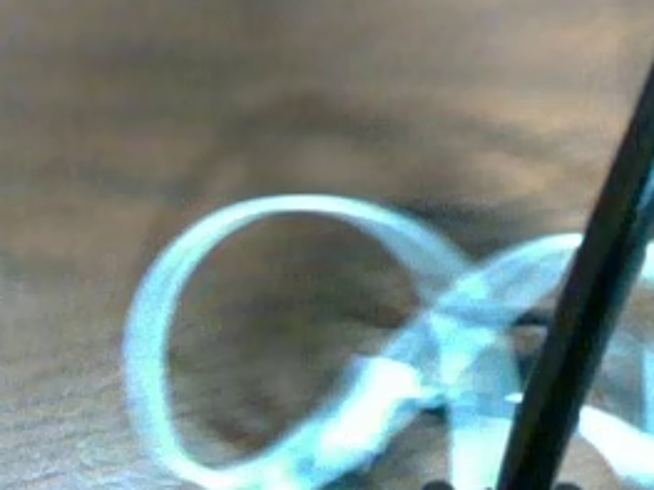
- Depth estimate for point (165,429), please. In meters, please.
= 0.196
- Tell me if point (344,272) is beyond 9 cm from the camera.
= Yes
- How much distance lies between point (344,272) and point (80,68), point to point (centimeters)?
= 7.6
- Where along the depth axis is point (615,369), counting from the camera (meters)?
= 0.214
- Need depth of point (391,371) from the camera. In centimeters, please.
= 20.5
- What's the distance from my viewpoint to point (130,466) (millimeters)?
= 194
